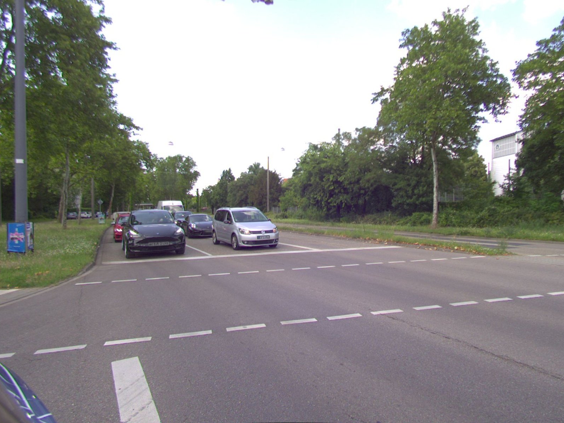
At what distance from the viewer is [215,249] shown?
46.5 ft

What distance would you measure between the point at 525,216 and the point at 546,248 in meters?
12.3

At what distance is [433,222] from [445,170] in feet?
21.3

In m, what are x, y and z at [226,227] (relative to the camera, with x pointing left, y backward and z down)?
(2.23, -14.34, 0.63)

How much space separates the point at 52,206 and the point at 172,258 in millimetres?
75796

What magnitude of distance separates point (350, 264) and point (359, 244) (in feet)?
18.4

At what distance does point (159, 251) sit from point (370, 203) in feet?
91.3

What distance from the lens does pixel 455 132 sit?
79.9ft

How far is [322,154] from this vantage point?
36.9m

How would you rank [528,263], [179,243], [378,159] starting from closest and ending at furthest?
[528,263] → [179,243] → [378,159]

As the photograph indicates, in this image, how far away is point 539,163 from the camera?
26.8 metres

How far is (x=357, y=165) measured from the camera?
30528 millimetres

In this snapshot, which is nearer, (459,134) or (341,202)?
(459,134)

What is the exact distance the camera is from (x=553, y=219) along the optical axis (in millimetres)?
23325

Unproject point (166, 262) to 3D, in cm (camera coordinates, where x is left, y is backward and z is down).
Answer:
(351, -1089, 152)

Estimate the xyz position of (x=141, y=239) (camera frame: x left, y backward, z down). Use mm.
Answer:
(4458, -11364, 863)

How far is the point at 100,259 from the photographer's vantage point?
12074mm

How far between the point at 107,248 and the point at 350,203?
76.9 ft

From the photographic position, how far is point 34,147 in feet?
67.6

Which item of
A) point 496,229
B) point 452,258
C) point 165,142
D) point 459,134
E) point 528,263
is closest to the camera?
point 528,263

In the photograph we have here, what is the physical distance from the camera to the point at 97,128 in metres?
19.6

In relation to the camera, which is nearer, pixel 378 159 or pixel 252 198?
pixel 378 159

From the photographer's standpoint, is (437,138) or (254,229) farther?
(437,138)
